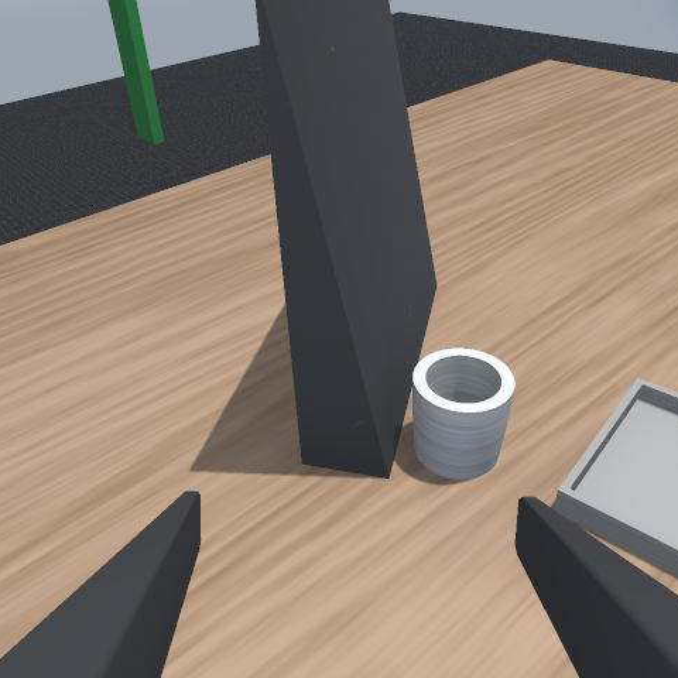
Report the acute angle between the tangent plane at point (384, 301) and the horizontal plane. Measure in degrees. 79
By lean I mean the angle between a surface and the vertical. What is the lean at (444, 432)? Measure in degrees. 2
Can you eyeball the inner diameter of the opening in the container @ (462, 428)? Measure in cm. 3
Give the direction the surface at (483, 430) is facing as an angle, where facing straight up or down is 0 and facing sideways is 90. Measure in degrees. 88
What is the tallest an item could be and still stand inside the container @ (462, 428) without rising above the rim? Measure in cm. 3
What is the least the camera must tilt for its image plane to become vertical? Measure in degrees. 36
